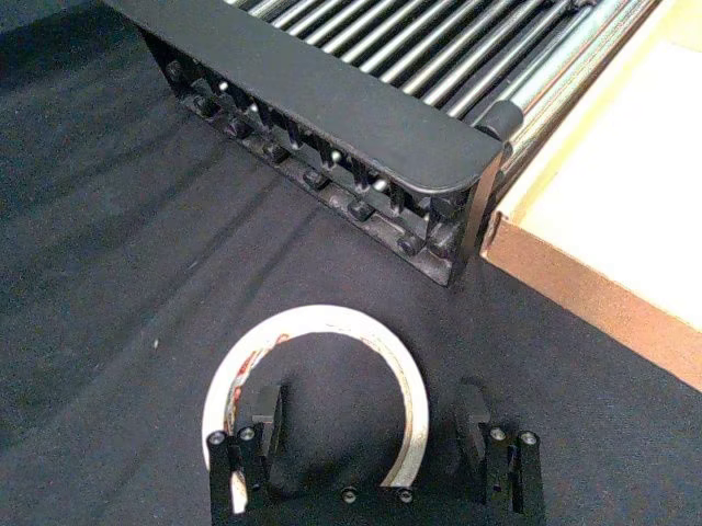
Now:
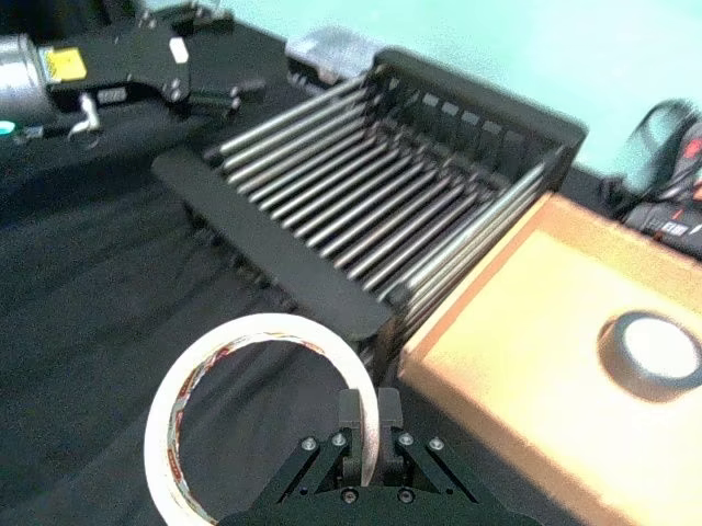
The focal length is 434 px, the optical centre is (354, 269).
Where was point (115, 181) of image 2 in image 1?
[69, 50]
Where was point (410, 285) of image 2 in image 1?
[517, 105]
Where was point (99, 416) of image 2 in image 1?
[76, 348]
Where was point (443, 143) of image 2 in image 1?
out of view
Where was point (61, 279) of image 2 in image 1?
[12, 178]
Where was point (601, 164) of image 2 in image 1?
out of view
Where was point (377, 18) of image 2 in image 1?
out of view
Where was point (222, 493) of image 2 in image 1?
hidden
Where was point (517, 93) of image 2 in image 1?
out of view
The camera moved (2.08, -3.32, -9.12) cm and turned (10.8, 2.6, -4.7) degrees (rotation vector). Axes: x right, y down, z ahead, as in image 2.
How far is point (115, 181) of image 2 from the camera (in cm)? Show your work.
Match in image 1: (69, 50)
Lens distortion: small
With the camera's turn undone = (69, 50) rotated by (-10.8, -2.6, 4.7) degrees = (79, 118)
Shift in y = 118 − 181 = -63 px
Pixels from centre = 118 − 269 = -151 px
Depth = (focal length × move down − pixels from centre × move ahead) ÷ shift = (434 × (-3.32) − (-151) × (-9.12)) ÷ (-63) = (-1440.88 − 1377.12) ÷ (-63) = -2818 ÷ (-63) = 44.7 cm
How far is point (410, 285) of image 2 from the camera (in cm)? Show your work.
Match in image 1: (517, 105)
Lens distortion: small
With the camera's turn undone = (517, 105) rotated by (-10.8, -2.6, 4.7) degrees = (497, 207)
Shift in x = 497 − 410 = 87 px
Pixels from centre = 497 − 354 = 143 px
Depth = (focal length × move right − pixels from centre × move ahead) ÷ shift = (434 × 2.08 − 143 × (-9.12)) ÷ 87 = (902.72 − (-1304.16)) ÷ 87 = 2206.88 ÷ 87 = 25.4 cm
